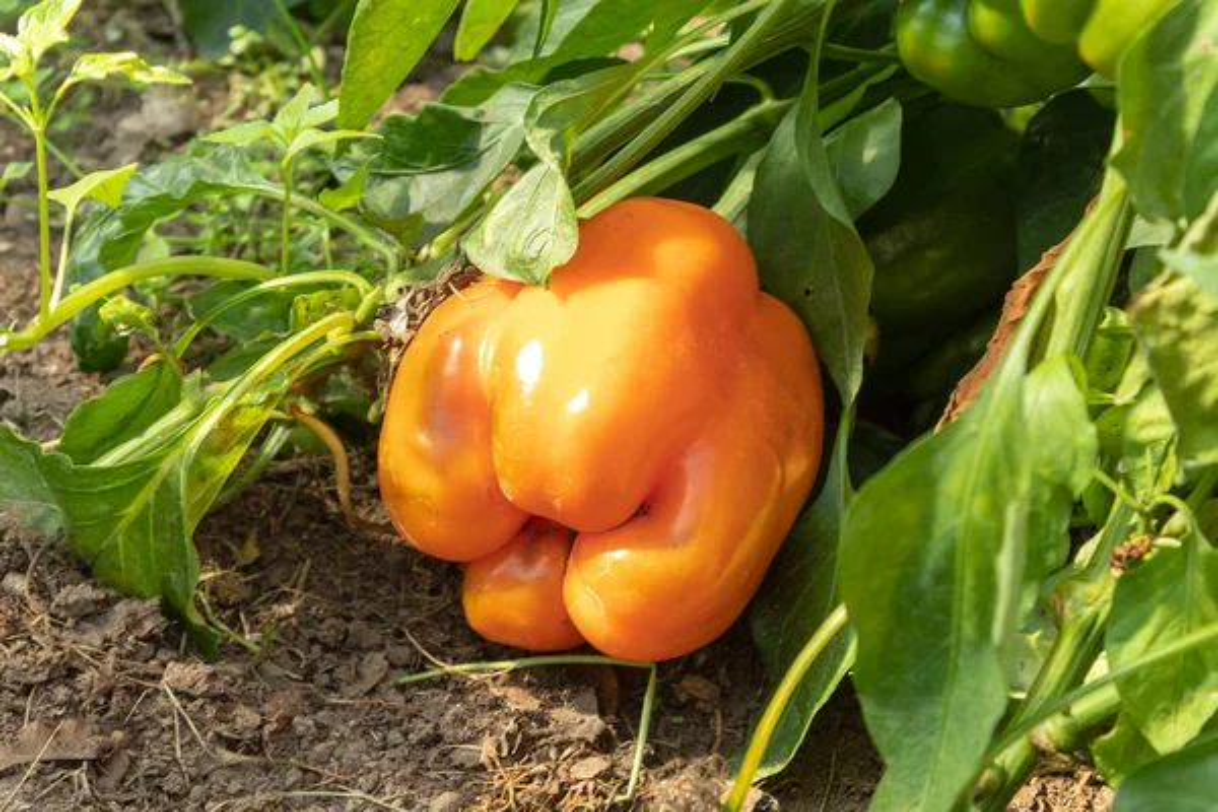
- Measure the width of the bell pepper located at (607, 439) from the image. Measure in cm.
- Roughly 9.2 centimeters.
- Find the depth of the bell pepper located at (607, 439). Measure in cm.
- Roughly 50.0 centimeters.
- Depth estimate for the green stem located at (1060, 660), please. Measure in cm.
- Roughly 46.6 centimeters.
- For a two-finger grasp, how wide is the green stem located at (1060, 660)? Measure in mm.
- Roughly 8 millimeters.
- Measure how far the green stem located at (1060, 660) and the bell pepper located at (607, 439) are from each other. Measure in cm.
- Roughly 9.9 centimeters.
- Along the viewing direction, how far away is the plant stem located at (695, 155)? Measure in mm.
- Roughly 562 millimeters.
